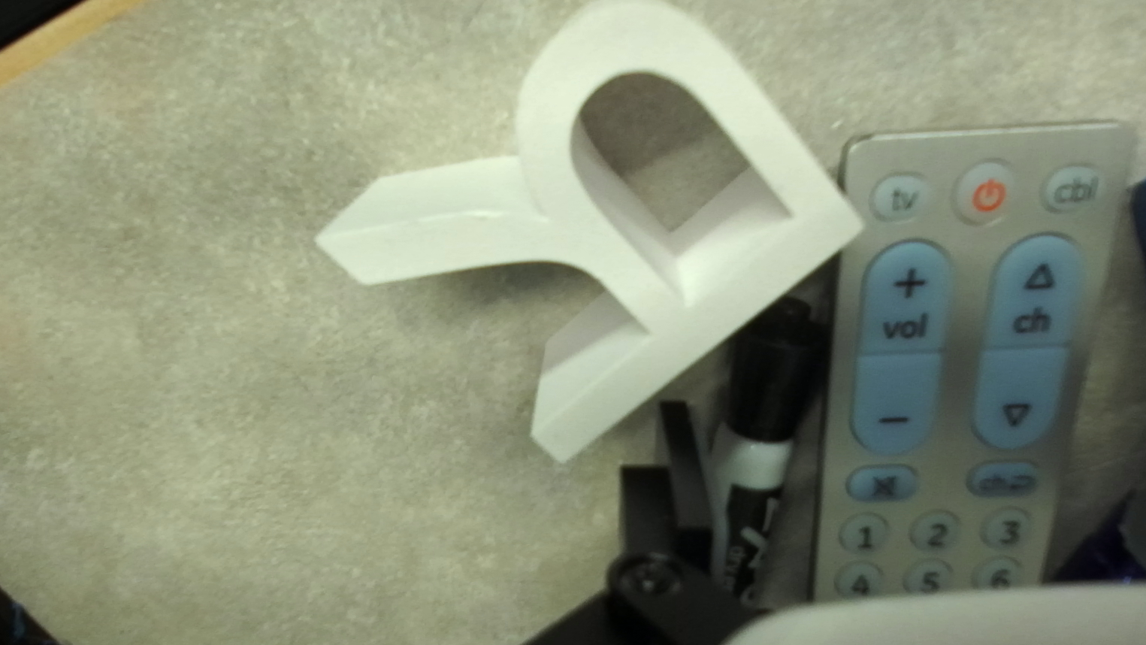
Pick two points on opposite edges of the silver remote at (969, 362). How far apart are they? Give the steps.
Physical size ≈ 4.8 cm
Endpoints: (832, 352), (1086, 371)
Size in the image = √((1086 − 832)² + (371 − 352)²) = 255 px
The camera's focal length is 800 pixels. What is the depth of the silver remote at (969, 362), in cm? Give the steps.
Distance from the camera = focal length × physical size ÷ size in the image = 800 × 4.8 ÷ 255 = 15.1 cm
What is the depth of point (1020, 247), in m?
0.141
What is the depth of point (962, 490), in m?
0.162
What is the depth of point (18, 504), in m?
0.197
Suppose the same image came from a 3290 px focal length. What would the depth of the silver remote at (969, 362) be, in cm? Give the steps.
Distance from the camera = focal length × physical size ÷ size in the image = 3290 × 4.8 ÷ 255 = 61.9 cm
